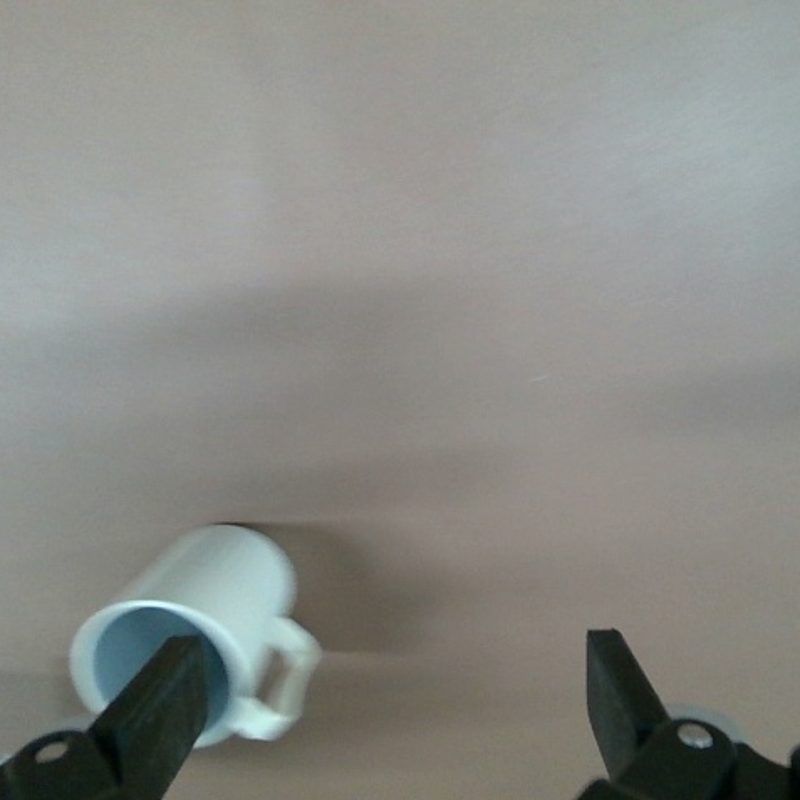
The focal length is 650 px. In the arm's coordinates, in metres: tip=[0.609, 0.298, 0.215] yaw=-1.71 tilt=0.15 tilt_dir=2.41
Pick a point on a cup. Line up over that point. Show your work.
Cup: at (223, 586)
Going straight down, the gripper lands at: (450, 418)
Gap right in the picture ~ -0.116 m
Gap up in the picture ~ -0.075 m
Picture right, in the arm's axes = (cos(yaw), sin(yaw)) = (cos(-1.71), sin(-1.71)) = (-0.139, -0.990)
Picture up, in the arm's axes = (-sin(yaw), cos(yaw)) = (0.990, -0.139)
Move = gap right * picture right + gap up * picture up = -0.116 * (-0.139, -0.990) + (-0.075) * (0.990, -0.139) = (-0.058, 0.125) m
Target = tip + move = (0.609, 0.298) + (-0.058, 0.125) = (0.551, 0.423) m
Distance to move = sqrt((-0.058)**2 + 0.125**2) = 0.138 m
Already lined up (within 0.02 m)? 0.138 >= 0.02, so no
